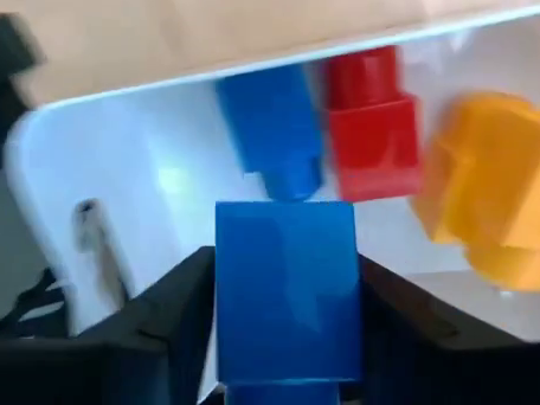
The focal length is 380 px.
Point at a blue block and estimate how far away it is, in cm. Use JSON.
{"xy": [288, 278], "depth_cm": 8.2}
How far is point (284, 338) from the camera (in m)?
0.080
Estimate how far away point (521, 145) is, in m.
0.115
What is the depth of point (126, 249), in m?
0.173
